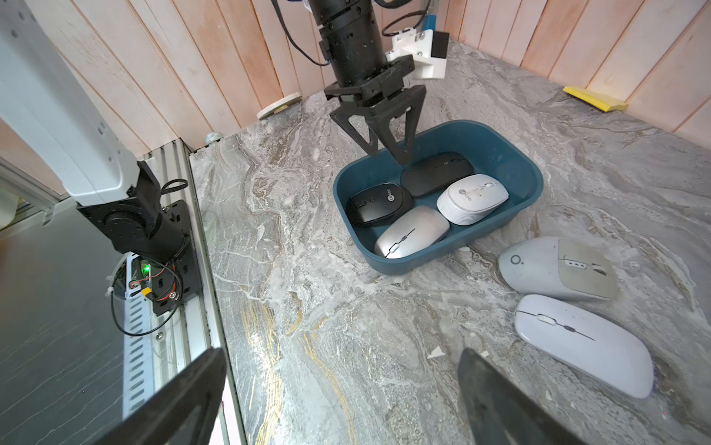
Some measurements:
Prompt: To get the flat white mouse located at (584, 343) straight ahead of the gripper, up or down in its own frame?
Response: Down

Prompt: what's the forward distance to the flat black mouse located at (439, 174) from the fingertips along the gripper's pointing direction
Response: Approx. 31.5 cm

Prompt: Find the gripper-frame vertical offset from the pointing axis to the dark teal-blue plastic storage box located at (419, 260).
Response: Down by 8.8 cm

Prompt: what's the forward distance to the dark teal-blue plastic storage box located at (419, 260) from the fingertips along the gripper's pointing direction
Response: Approx. 18.7 cm

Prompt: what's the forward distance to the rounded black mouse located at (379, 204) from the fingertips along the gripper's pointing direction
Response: Approx. 27.4 cm

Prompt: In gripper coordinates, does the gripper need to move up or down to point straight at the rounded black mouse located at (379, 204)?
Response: Down

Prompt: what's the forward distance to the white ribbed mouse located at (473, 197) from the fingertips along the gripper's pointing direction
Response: Approx. 25.4 cm

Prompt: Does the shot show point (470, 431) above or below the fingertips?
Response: Below

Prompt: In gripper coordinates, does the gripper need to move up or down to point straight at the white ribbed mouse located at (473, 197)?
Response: Down

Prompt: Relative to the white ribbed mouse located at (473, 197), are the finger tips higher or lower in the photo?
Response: Lower

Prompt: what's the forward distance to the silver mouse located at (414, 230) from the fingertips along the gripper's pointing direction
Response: Approx. 23.1 cm

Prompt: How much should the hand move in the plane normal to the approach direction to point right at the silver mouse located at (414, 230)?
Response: Right by 9.4 cm, down by 7.4 cm

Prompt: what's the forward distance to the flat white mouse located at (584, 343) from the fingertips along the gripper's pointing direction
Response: Approx. 10.6 cm

